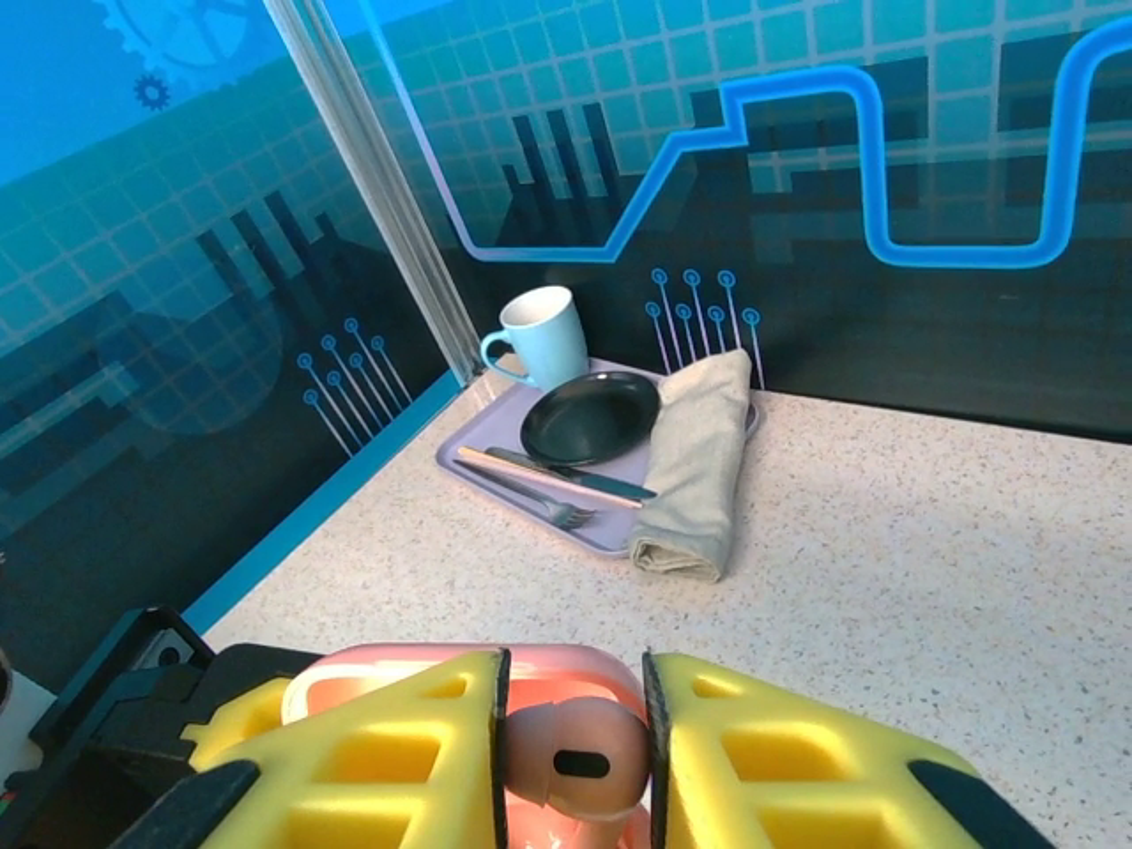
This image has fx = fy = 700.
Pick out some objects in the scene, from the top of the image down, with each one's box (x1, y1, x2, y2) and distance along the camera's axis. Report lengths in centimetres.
1. light blue mug: [481, 287, 589, 391]; 73.9 cm
2. beige cloth napkin: [630, 350, 752, 582]; 63.0 cm
3. purple tray: [435, 359, 759, 557]; 60.4 cm
4. black plate: [520, 371, 660, 465]; 73.3 cm
5. knife: [456, 446, 642, 509]; 74.6 cm
6. knife: [485, 447, 656, 501]; 64.6 cm
7. fork: [453, 458, 596, 531]; 63.6 cm
8. pink plastic container: [281, 644, 649, 849]; 10.3 cm

